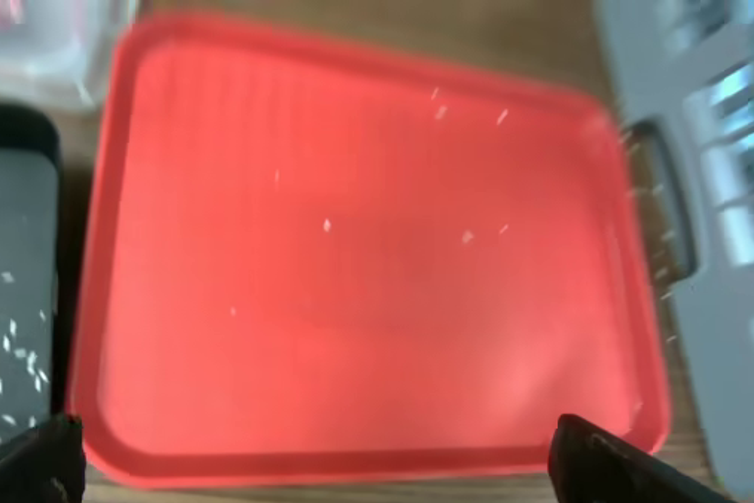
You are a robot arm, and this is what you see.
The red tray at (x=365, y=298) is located 22.7cm from the end effector's fingertips.
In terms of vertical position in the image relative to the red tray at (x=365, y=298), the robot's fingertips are further down.
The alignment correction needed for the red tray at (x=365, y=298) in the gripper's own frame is 3.0cm to the right and 8.6cm down.
